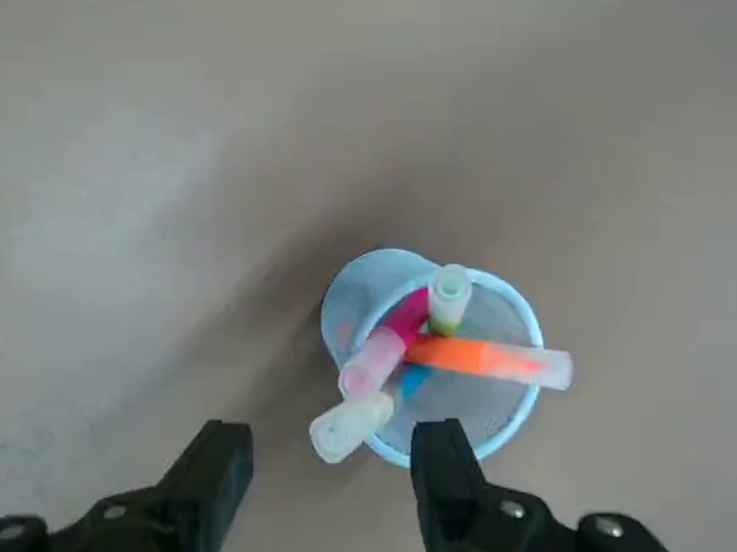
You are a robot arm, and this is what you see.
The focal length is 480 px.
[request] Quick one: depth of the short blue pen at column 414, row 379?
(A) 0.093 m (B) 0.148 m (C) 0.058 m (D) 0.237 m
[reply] (D) 0.237 m
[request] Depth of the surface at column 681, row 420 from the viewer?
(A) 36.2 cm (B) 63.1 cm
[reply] (A) 36.2 cm
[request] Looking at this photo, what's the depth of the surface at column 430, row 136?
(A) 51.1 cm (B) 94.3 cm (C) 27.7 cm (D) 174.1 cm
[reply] (C) 27.7 cm
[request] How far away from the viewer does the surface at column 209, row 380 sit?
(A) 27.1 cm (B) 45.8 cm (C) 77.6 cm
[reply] (A) 27.1 cm
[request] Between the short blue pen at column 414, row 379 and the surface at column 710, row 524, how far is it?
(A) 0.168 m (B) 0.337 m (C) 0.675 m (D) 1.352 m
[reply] (B) 0.337 m
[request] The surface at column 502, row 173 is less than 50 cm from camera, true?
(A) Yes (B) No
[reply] (A) Yes
